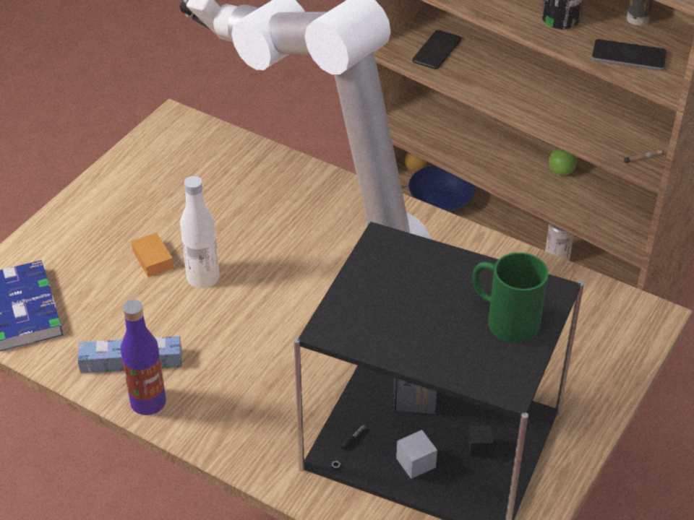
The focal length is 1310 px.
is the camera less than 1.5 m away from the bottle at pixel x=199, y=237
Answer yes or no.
no
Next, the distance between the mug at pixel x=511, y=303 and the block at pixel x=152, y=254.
about 0.8 m
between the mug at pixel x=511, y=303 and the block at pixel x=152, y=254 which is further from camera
the block
